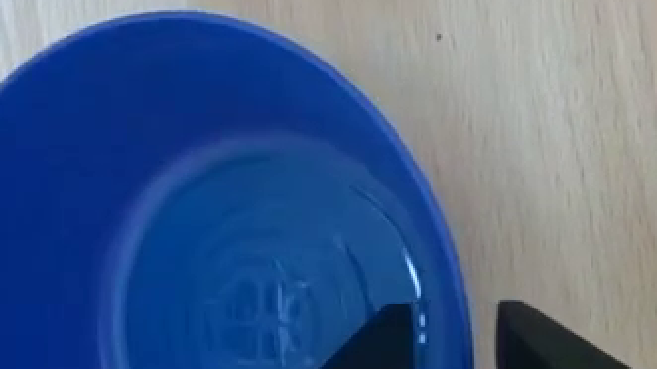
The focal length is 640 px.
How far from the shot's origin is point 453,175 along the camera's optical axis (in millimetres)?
292

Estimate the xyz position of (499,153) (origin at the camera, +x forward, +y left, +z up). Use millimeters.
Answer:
(283, -77, 14)

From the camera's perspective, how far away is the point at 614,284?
0.257m

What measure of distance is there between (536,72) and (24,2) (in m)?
0.307

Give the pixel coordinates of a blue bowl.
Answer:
[177,256]

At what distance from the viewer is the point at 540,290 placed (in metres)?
0.271

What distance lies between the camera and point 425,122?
11.79 inches

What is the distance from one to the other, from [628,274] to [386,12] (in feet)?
0.539

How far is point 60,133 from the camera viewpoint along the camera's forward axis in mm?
152

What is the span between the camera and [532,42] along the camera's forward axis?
0.918 feet

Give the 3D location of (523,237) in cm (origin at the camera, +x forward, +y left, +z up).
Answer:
(27.6, -8.6, -2.3)

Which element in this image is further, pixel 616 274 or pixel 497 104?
pixel 497 104

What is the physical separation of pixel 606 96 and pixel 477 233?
0.266 feet

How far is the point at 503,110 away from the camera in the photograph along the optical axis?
0.929 feet

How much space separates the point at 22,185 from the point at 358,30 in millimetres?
199

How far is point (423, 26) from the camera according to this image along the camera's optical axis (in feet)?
0.995
